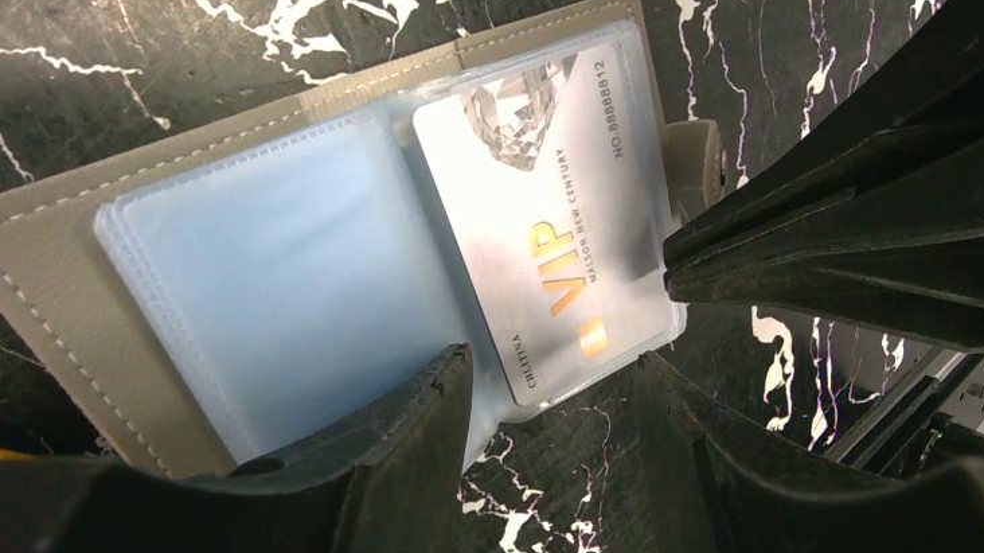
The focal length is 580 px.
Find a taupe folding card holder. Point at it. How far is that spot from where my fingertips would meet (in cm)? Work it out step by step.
Where the fingertips would meet: pixel (550, 361), depth ≈ 14.9 cm
Taupe folding card holder: pixel (235, 232), depth ≈ 9.9 cm
Forward = object depth - fingertip depth = 9.9 - 14.9 = -5.0 cm
Right of the fingertips ≈ -5.3 cm
Down from the fingertips ≈ -2.8 cm
Distance = √(forward² + right² + down²) = √((-5.0)² + (-5.3)² + (-2.8)²) = 7.8 cm
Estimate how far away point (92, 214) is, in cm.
10.1
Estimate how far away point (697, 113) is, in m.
0.196
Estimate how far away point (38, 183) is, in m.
0.102
